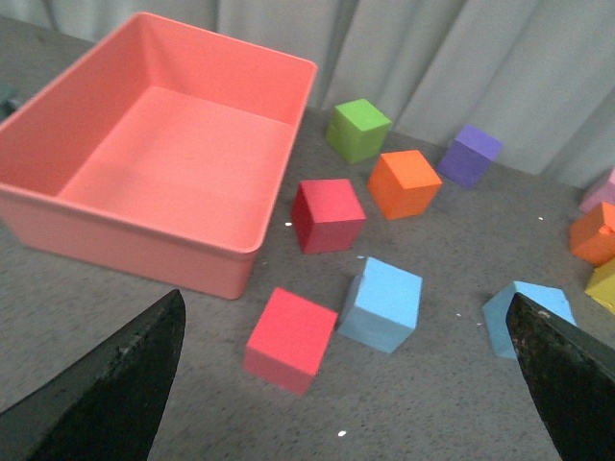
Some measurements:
### Which way, right or left, should the robot turn its wrist to bring the orange cube at (405,182) to the middle of the picture?
right

### If the frame were rotated by two half-turns, where would the purple cube at (473,151) sit relative to the red cube at (289,340), left or right?
right

### Which side of the image centre has room free of the coral bin at (144,163), left or right?
right

### To bring the red cube at (289,340) toward the purple cube at (473,151), should the gripper drag it rightward in the image?
yes

### For the orange cube at (405,182) and the red cube at (289,340) to be equally far from the camera by moving only the orange cube at (405,182), should the orange cube at (405,182) go away from the camera or toward the camera?
toward the camera

